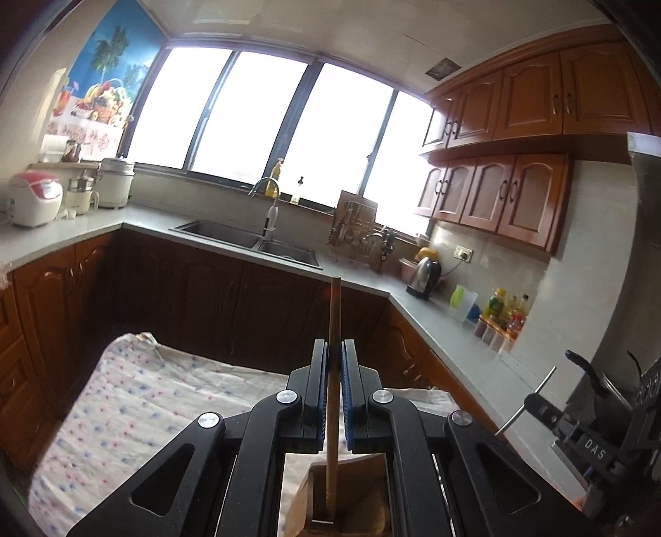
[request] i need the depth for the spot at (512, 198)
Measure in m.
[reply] 0.939 metres
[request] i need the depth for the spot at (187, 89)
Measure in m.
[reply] 1.262 metres
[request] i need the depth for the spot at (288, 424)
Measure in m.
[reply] 0.071 metres
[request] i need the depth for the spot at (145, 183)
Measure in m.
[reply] 1.366 metres
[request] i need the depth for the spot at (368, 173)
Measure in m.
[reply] 1.516 metres
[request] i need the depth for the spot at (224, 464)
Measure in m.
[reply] 0.059 metres
